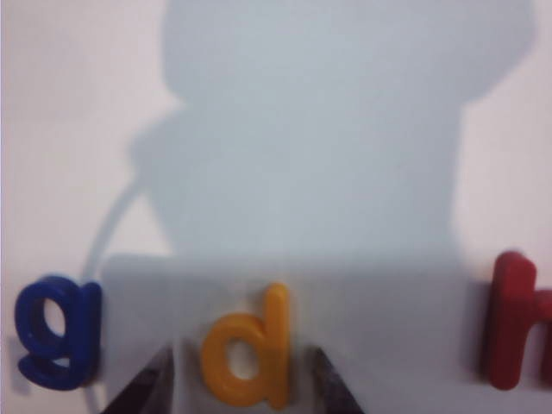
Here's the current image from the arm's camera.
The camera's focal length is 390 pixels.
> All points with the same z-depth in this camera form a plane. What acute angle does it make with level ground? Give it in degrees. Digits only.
15
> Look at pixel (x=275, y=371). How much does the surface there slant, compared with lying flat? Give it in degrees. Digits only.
1
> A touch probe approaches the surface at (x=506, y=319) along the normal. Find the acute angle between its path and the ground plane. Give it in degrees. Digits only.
90
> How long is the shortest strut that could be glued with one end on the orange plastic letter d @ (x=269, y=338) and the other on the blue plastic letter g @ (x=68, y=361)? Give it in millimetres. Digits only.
28
